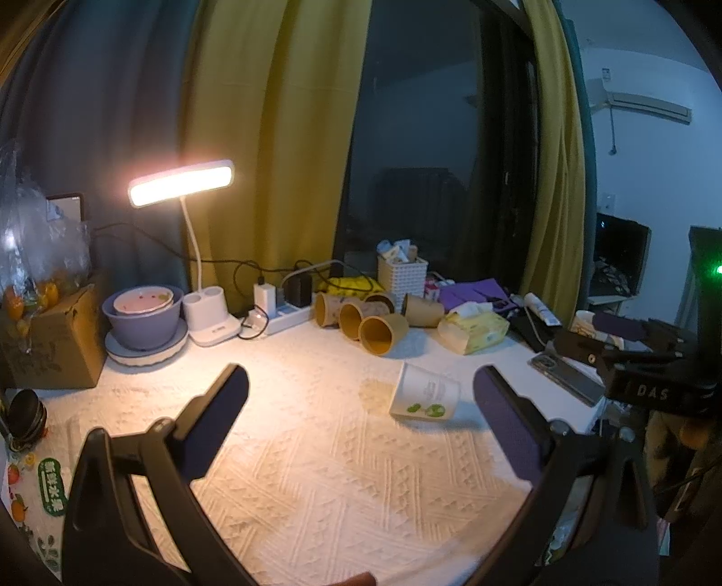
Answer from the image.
Checking the spot at pixel column 311, row 238 against the spot at pixel column 540, row 215, the farther from the camera turns out to be the spot at pixel column 540, row 215.
The distance from the camera to the spot at pixel column 526, row 286 minus the distance to the spot at pixel column 176, row 111 comes out to 76 cm.
From where the picture was taken, the spot at pixel column 173, row 250 is about 43 cm away.
The z-distance from the camera to the spot at pixel column 284, row 205 is 52 cm.
The picture puts the spot at pixel column 475, row 215 at a depth of 116 cm.
distance from the spot at pixel column 526, row 286 to the spot at pixel column 284, row 205 is roughly 106 cm
